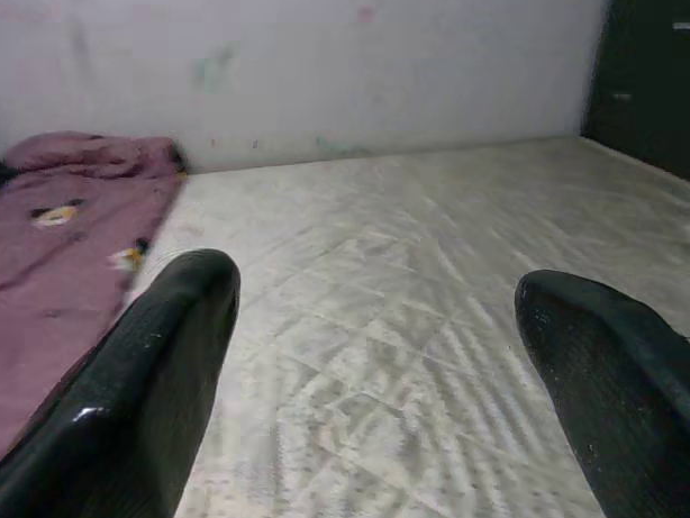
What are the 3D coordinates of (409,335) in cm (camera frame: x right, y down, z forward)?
(9.6, 11.4, 68.6)

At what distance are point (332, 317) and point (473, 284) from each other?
0.255 metres

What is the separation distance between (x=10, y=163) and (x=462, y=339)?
47.37 inches

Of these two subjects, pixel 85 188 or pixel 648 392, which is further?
pixel 85 188

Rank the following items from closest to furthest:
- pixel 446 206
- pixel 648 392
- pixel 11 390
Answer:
pixel 648 392, pixel 11 390, pixel 446 206

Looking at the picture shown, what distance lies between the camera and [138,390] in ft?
0.199

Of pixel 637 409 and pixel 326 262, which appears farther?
pixel 326 262

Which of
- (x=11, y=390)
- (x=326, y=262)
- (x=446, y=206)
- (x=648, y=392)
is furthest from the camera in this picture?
(x=446, y=206)

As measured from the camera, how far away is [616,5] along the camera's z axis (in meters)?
1.260

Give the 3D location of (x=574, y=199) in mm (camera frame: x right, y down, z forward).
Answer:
(544, -141, 1070)

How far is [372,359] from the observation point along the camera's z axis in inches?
25.43

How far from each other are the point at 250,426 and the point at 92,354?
536 mm

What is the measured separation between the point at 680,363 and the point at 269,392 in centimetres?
58.4

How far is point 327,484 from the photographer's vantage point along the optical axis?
0.490 m

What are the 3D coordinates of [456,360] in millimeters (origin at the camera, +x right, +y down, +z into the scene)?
(155, 141, 635)

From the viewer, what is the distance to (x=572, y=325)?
0.265ft

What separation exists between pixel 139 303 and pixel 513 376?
1.985 feet

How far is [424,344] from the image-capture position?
66.7 centimetres

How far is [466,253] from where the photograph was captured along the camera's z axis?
88.1 cm

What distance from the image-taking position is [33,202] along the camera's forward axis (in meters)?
1.106

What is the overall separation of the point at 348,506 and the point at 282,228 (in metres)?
0.640

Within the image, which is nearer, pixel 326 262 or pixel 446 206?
pixel 326 262

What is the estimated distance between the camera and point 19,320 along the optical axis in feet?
2.424
